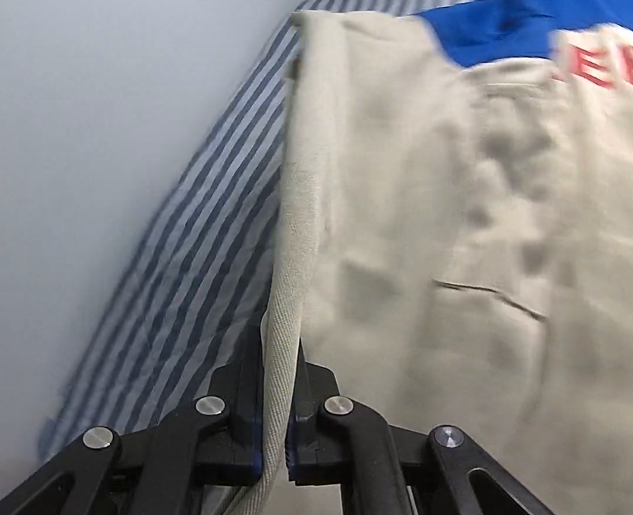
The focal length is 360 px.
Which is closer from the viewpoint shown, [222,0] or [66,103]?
[66,103]

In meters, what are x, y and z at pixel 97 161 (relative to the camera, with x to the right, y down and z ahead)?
(-0.221, -0.097, 0.311)

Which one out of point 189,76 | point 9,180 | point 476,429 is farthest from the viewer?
point 189,76

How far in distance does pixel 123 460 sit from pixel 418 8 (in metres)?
0.451

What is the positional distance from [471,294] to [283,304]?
96 millimetres

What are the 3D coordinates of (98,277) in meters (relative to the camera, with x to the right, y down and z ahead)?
(-0.234, 0.024, 0.340)

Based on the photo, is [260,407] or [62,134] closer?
[260,407]

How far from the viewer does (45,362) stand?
0.296 meters

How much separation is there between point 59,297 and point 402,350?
33.7 cm

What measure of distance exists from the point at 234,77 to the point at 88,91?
20.9 cm

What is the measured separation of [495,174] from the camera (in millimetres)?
174

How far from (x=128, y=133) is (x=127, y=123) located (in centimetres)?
1.1

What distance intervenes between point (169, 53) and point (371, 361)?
38.9 cm

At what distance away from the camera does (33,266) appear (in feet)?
0.895

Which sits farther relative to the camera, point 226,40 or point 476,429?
point 226,40

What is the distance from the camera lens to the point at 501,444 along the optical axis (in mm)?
118

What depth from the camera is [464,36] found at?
23.5 cm

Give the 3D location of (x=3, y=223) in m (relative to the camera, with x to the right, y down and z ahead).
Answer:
(-0.283, -0.028, 0.236)

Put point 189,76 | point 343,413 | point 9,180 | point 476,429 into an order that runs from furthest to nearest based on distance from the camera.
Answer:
point 189,76
point 9,180
point 476,429
point 343,413

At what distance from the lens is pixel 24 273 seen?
0.266 metres

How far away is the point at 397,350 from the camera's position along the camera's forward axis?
0.501 ft

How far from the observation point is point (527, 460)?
111mm

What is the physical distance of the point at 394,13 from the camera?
0.342 metres
